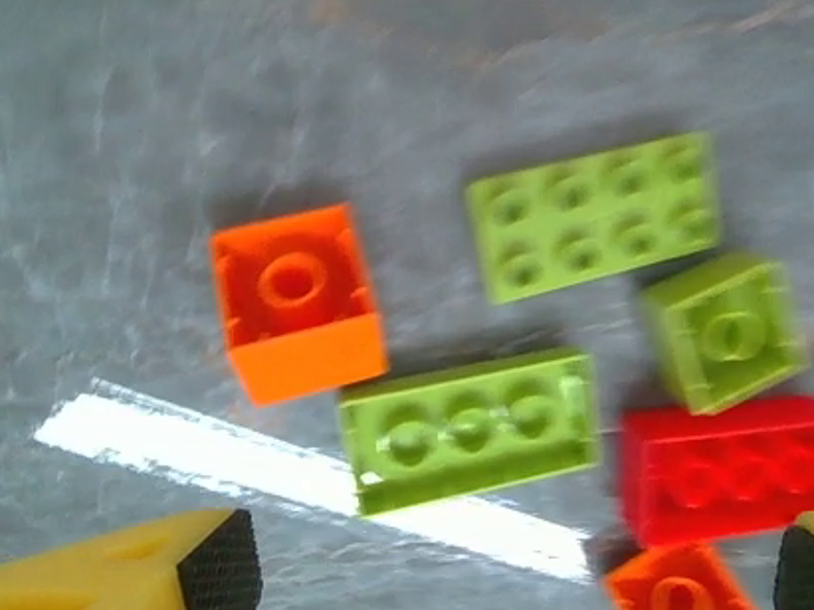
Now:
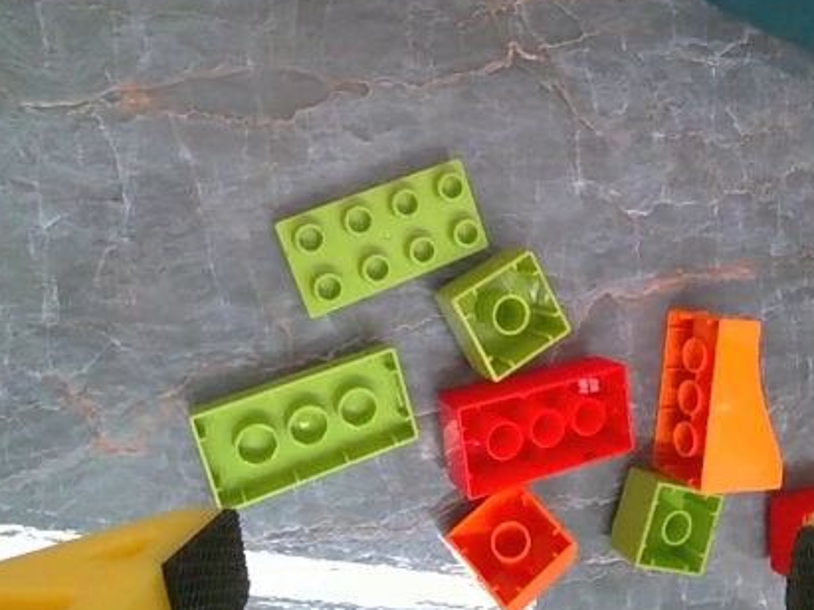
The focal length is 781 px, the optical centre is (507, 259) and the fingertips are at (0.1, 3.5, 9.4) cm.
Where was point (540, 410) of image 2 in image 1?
[745, 455]
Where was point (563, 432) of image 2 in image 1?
[768, 486]
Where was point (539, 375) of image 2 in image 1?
[750, 413]
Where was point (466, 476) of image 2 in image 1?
[642, 518]
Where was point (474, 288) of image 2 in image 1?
[695, 297]
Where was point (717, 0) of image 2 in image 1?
out of view
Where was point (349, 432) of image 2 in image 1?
[515, 445]
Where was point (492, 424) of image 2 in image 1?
[685, 465]
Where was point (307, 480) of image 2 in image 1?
[462, 494]
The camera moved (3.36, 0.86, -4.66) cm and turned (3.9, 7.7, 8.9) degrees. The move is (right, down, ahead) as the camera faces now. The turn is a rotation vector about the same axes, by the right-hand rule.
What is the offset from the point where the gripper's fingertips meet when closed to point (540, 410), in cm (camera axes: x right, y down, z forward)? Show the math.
In image 1: (745, 455)
Lens distortion: small
Corrected for the turn = (745, 455) rotated by (-3.9, -7.7, -8.9) degrees = (668, 474)
Parallax in x = 668 - 540 = 128 px
Pixels from centre = 668 - 507 = 161 px
Depth = (focal length × move right - pixels from centre × move ahead) / parallax = (781 × 3.36 - 161 × (-4.66)) / 128 = (2624.16 - (-750.26)) / 128 = 3374.42 / 128 = 26.4 cm
Right of the camera = (x - centre x) × depth / focal length = (540 - 507) × 26.4 / 781 = 1.1 cm
Down from the camera = (y - centre y) × depth / focal length = (410 - 259) × 26.4 / 781 = 5.1 cm
Offset = (right, down, depth) - fingertips = (1.1, 5.1, 26.4) - (0.1, 3.5, 9.4) = (1.0, 1.6, 17.0) cm
Is that point where the fingertips would close? no
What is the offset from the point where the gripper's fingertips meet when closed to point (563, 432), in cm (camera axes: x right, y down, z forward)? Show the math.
In image 1: (768, 486)
Lens distortion: small
Corrected for the turn = (768, 486) rotated by (-3.9, -7.7, -8.9) degrees = (695, 500)
Parallax in x = 695 - 563 = 132 px
Pixels from centre = 695 - 507 = 188 px
Depth = (focal length × move right - pixels from centre × move ahead) / parallax = (781 × 3.36 - 188 × (-4.66)) / 132 = (2624.16 - (-876.08)) / 132 = 3500.24 / 132 = 26.5 cm
Right of the camera = (x - centre x) × depth / focal length = (563 - 507) × 26.5 / 781 = 1.9 cm
Down from the camera = (y - centre y) × depth / focal length = (432 - 259) × 26.5 / 781 = 5.9 cm
Offset = (right, down, depth) - fingertips = (1.9, 5.9, 26.5) - (0.1, 3.5, 9.4) = (1.8, 2.4, 17.1) cm
Is that point where the fingertips would close? no
